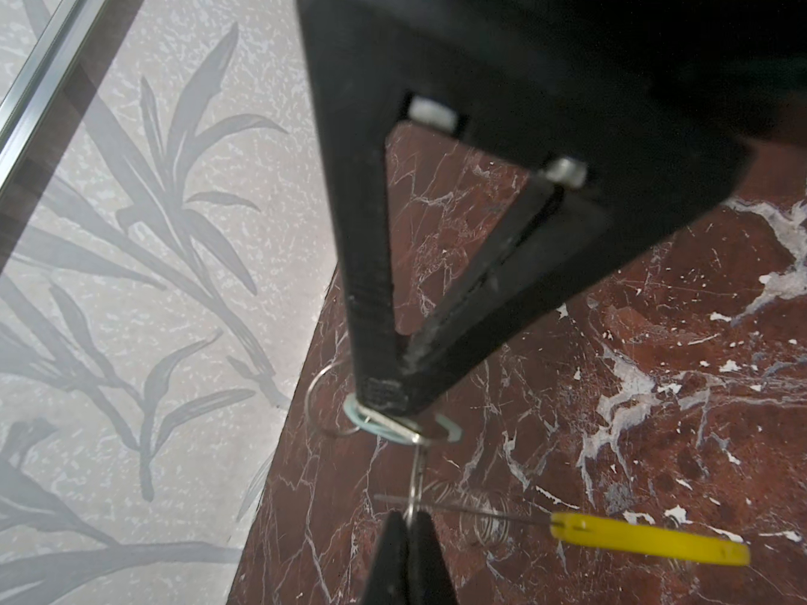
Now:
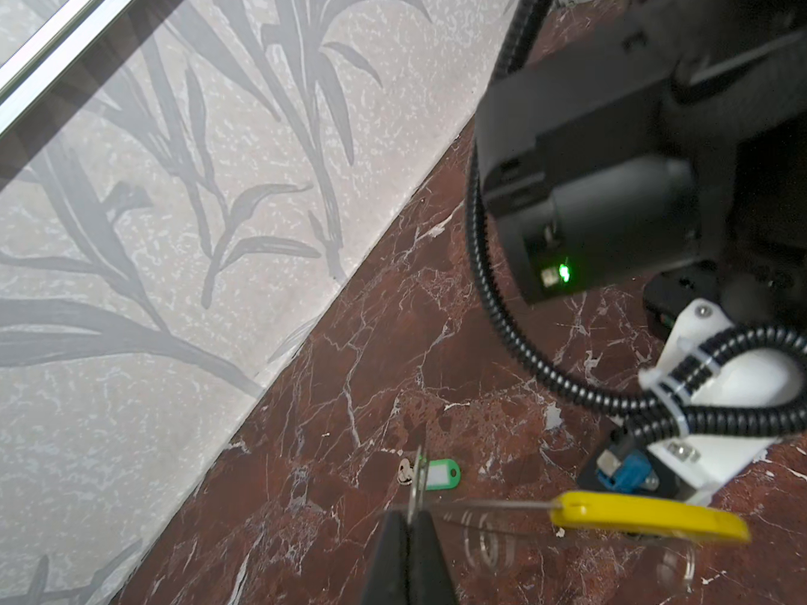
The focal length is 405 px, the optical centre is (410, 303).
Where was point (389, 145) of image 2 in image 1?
[287, 259]
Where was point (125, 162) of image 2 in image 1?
[14, 402]
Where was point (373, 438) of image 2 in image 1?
[340, 588]
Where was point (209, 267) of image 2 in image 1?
[140, 459]
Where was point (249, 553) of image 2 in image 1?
out of view
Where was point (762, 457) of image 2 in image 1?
[683, 519]
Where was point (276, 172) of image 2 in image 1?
[179, 337]
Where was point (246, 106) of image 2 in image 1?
[125, 291]
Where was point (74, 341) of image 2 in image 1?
[15, 603]
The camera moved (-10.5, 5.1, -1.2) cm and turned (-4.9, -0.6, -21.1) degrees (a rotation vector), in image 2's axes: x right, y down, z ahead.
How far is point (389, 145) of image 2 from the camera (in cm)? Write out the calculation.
Match in image 1: (287, 259)
Lens distortion: small, but non-square pixels can throw off triangulation
Estimated depth ≈ 63.2 cm
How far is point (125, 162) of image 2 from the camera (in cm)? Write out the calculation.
Match in image 1: (14, 402)
Lens distortion: small, but non-square pixels can throw off triangulation
Estimated depth ≈ 45.5 cm
